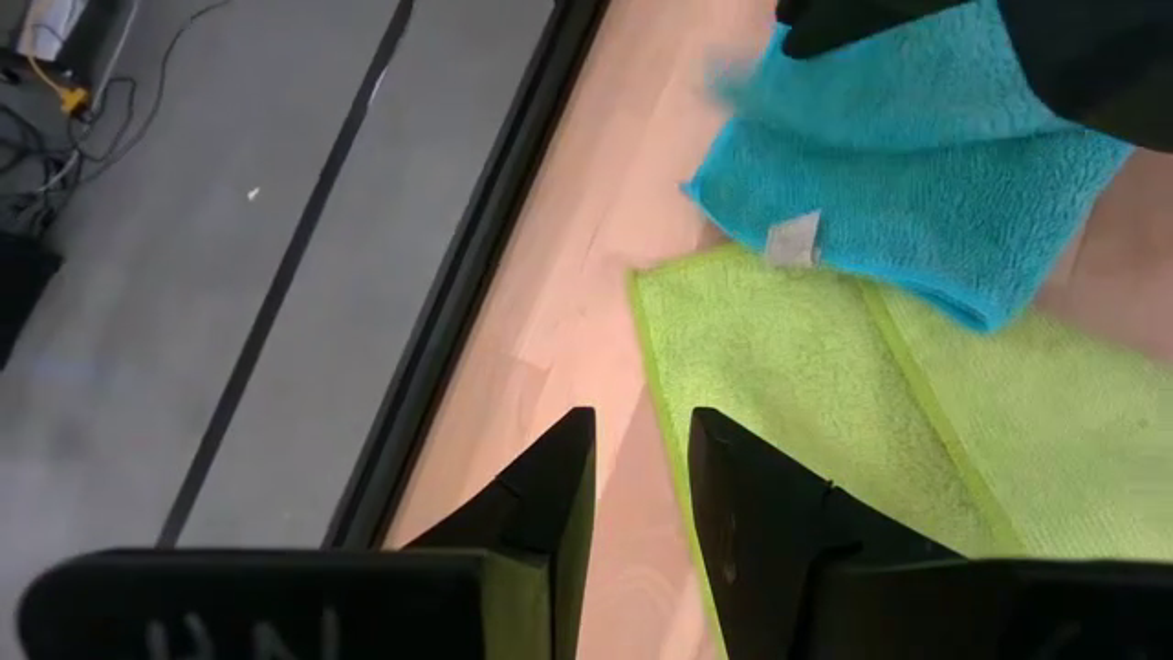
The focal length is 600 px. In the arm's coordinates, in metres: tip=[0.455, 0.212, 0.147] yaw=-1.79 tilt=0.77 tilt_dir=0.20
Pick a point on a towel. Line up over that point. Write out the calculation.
Towel: at (898, 167)
Going straight down, the gripper lands at: (755, 496)
Error right in the picture ≈ 0.073 m
Error up in the picture ≈ 0.128 m
Picture right, in the arm's axes = (cos(yaw), sin(yaw)) = (cos(-1.79), sin(-1.79)) = (-0.217, -0.976)
Picture up, in the arm's axes = (-sin(yaw), cos(yaw)) = (0.976, -0.217)
Move = error right · picture right + error up · picture up = 0.073 · (-0.217, -0.976) + 0.128 · (0.976, -0.217) = (0.109, -0.099) m
Target = tip + move = (0.455, 0.212) + (0.109, -0.099) = (0.564, 0.113) m
Length of the move = √(0.109² + (-0.099)²) = 0.147 m
Lined up before moving (within 0.02 m)? 0.147 ≥ 0.02, so no
